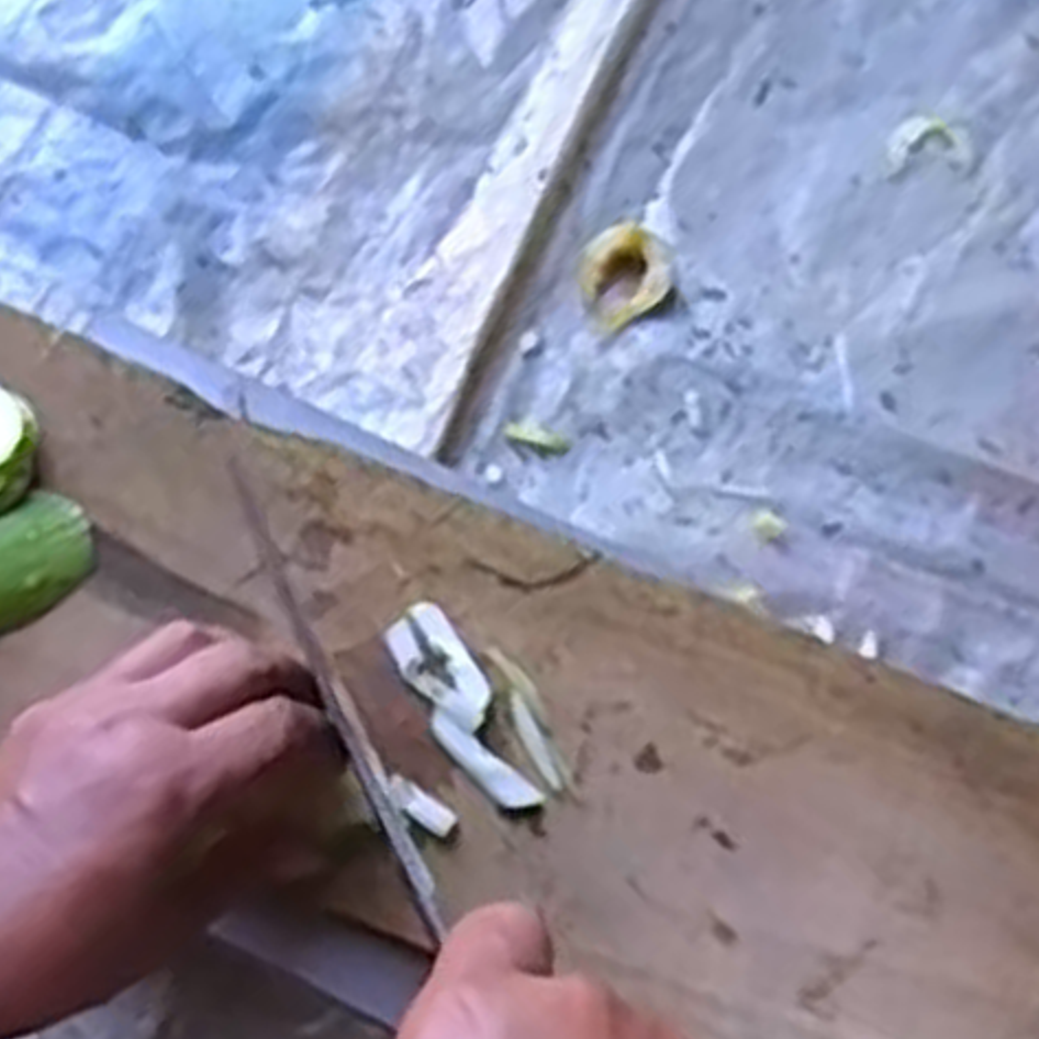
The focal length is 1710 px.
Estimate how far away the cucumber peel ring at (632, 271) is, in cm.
81.2
